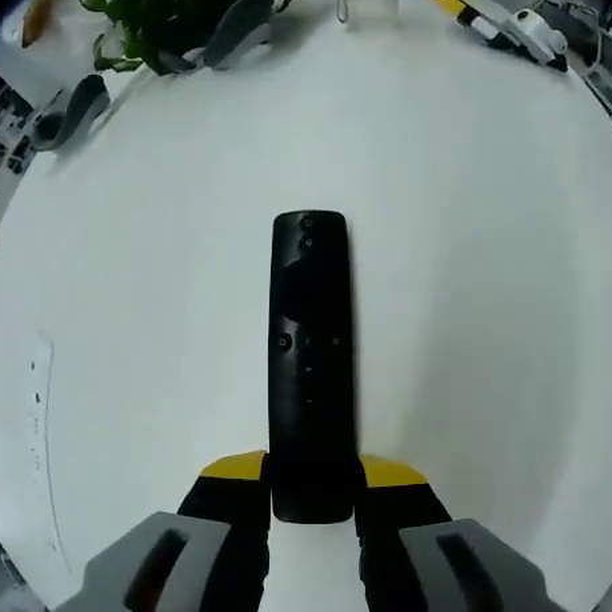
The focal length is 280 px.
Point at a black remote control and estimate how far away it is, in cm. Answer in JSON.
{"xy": [315, 466], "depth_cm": 10.1}
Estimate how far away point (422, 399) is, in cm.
12.6
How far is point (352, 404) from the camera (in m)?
0.113
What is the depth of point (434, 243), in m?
0.142
